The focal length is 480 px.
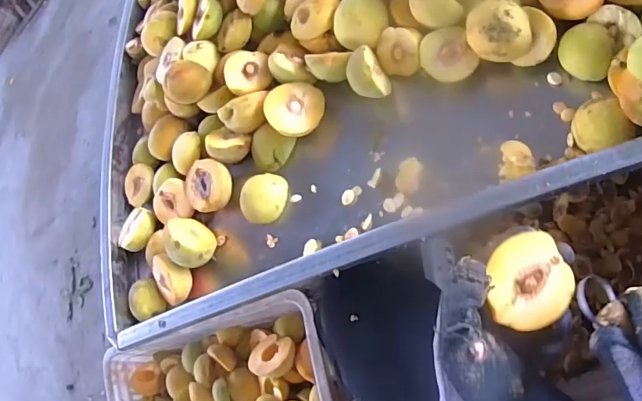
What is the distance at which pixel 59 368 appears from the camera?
140.7 cm

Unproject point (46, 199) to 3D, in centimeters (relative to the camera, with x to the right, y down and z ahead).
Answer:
(-110.4, -4.2, 167.5)

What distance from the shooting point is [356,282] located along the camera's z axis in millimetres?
494

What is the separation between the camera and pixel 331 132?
557 mm

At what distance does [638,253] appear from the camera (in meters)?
0.53

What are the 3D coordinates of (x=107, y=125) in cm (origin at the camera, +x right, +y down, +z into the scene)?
(-35.4, -12.6, 72.2)

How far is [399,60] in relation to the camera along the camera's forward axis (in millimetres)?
503

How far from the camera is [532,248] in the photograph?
0.976 ft

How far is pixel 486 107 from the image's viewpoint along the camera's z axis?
47.7 cm

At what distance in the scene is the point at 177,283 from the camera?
56.2 cm

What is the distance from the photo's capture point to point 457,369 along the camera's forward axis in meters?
0.28
